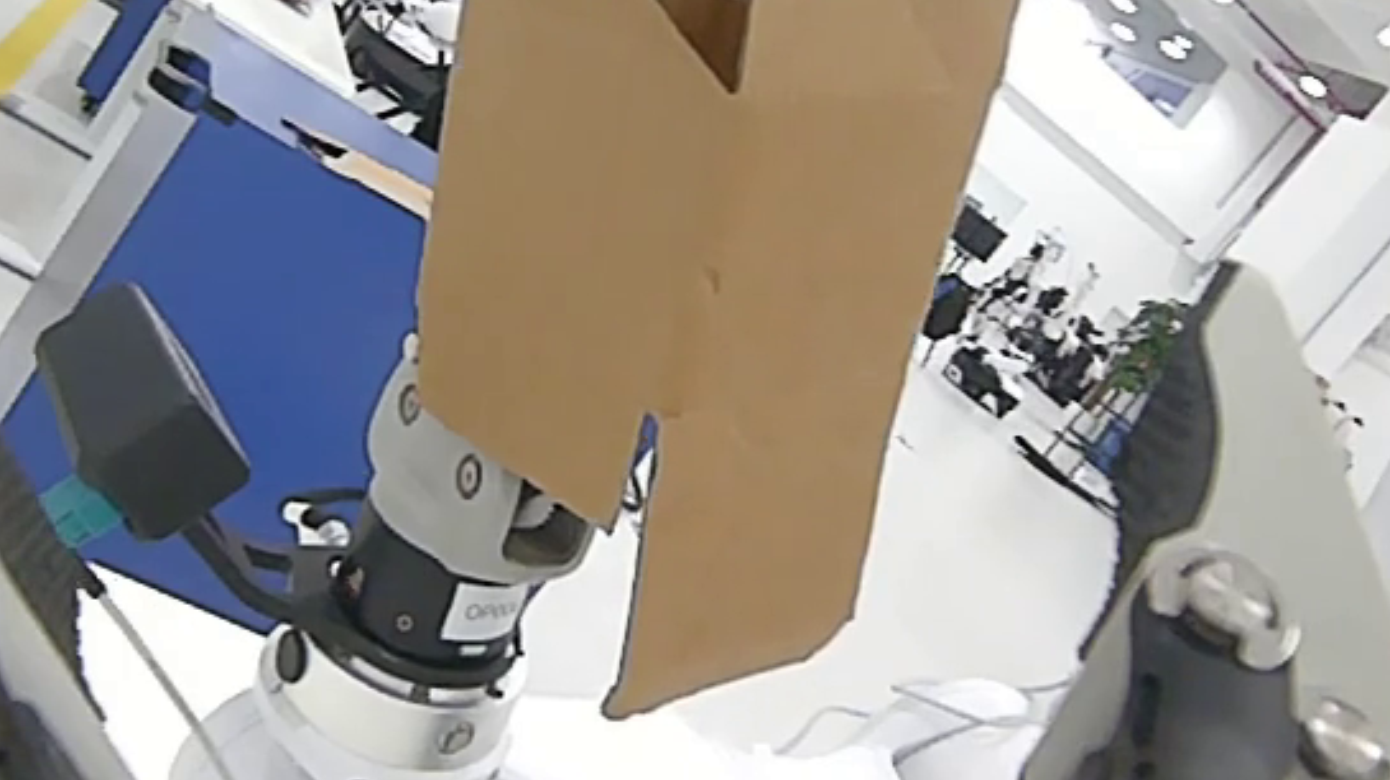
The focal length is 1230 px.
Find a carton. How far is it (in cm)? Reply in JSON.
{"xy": [702, 187], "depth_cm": 25.1}
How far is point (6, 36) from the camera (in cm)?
328.3
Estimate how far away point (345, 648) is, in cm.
33.7
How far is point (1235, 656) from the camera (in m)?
0.080
